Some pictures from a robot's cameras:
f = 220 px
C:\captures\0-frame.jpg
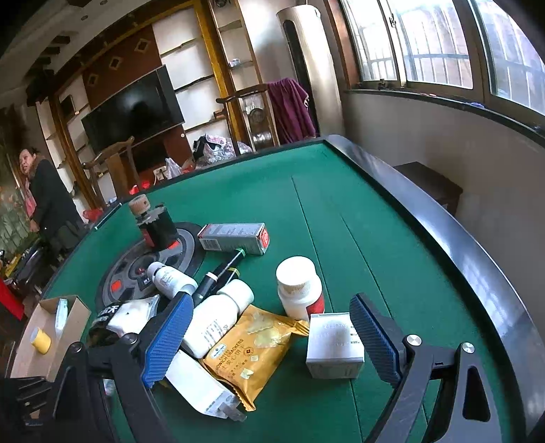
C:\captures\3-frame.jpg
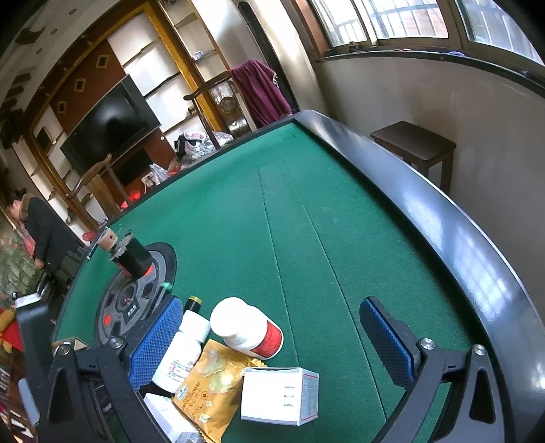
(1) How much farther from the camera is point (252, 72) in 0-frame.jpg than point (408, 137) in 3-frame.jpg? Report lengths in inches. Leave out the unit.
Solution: 35.9
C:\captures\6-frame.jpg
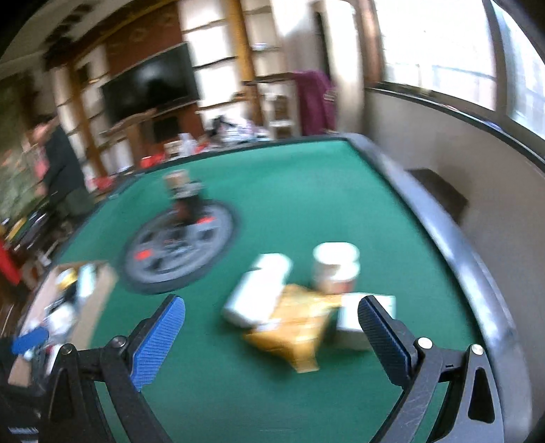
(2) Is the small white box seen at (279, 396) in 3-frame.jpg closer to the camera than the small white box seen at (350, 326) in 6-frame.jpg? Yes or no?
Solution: Yes
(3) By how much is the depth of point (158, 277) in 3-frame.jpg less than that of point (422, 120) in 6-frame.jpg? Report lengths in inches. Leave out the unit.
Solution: 27.6
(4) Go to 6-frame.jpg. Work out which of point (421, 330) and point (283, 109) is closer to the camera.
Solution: point (421, 330)
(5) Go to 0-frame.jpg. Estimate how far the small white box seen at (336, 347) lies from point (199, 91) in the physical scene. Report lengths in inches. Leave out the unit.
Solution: 92.9
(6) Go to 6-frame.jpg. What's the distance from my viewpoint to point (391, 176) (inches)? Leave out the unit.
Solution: 15.5
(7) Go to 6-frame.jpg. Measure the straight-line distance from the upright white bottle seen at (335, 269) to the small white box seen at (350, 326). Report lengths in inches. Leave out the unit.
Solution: 2.2
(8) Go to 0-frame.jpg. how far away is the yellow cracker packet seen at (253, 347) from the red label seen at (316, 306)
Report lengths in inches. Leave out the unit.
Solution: 2.3
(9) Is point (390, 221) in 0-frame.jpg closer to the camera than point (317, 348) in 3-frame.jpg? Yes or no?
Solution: No
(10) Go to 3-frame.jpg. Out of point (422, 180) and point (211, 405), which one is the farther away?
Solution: point (422, 180)
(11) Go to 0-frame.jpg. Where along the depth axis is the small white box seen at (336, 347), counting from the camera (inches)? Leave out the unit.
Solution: 4.1
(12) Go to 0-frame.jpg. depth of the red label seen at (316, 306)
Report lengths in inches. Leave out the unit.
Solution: 6.1
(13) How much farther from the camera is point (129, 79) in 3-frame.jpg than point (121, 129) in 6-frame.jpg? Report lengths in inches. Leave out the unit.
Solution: 20.2
